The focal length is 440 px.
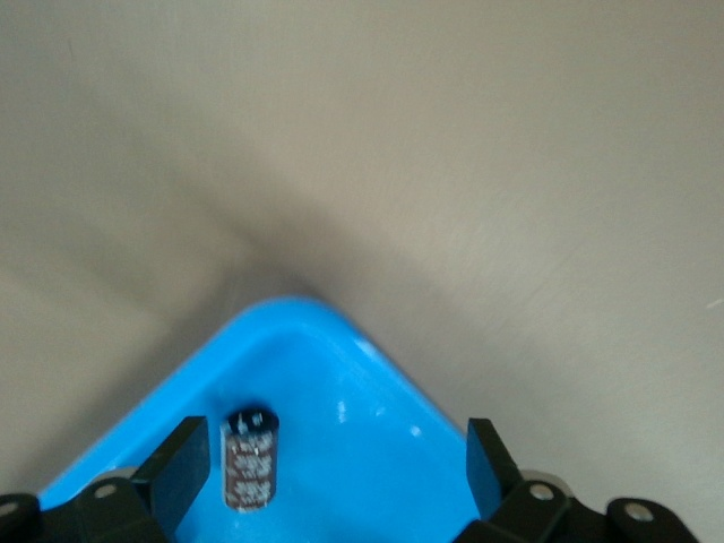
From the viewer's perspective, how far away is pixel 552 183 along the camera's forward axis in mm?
224

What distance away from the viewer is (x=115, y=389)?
0.767ft

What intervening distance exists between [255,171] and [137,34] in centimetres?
7.4

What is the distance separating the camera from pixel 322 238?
0.221m

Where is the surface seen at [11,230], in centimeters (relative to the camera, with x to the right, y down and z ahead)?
(-16.8, -2.2, 20.6)

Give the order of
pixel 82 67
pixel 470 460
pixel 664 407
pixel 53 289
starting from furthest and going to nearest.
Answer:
pixel 664 407 → pixel 53 289 → pixel 82 67 → pixel 470 460

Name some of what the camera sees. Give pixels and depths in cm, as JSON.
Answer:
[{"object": "electrolytic capacitor", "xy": [251, 459], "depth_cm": 21.5}]

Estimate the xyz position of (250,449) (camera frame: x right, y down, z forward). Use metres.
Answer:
(-0.056, 0.085, 0.214)

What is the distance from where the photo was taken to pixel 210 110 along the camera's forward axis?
199 millimetres

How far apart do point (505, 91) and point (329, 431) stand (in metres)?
0.201

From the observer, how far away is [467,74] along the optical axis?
0.673ft

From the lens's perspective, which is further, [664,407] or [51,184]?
[664,407]

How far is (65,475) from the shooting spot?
0.210 meters

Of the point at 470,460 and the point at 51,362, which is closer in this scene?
the point at 470,460

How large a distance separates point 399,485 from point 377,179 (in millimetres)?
182

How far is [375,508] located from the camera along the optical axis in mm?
267

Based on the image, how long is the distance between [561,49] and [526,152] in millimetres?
49

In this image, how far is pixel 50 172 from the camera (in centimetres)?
20.0
